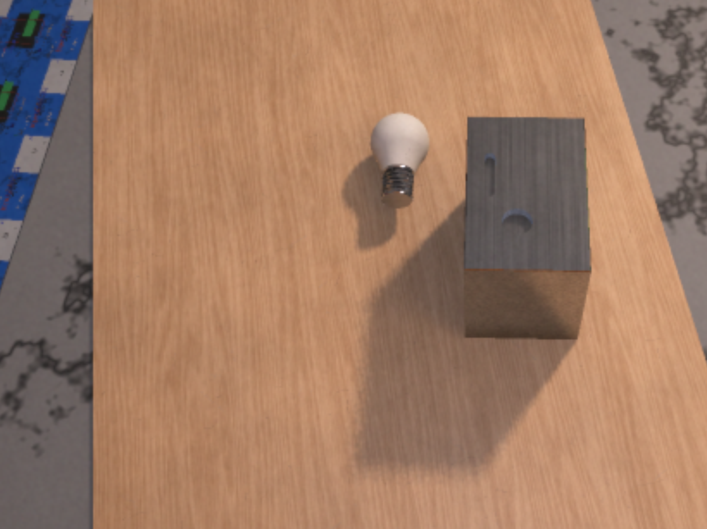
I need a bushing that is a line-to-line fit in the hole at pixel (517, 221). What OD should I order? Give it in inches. 0.5
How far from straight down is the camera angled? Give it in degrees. 29
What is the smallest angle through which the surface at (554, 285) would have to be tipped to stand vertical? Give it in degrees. 0
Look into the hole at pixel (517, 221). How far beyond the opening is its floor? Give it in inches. 0.2
